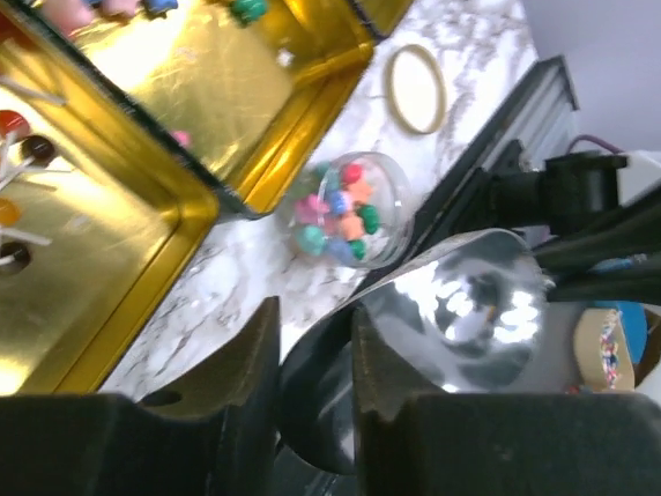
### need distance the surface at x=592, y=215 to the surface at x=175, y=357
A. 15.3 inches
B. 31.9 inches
A.

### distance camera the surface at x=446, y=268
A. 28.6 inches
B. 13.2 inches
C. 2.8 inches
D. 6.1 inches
D.

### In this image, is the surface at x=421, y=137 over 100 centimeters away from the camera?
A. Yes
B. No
B.

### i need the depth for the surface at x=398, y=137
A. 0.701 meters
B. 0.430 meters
B.

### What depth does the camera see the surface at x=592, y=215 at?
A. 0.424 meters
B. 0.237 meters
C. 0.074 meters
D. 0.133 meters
A.

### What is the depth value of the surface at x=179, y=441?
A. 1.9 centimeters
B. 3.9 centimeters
B.

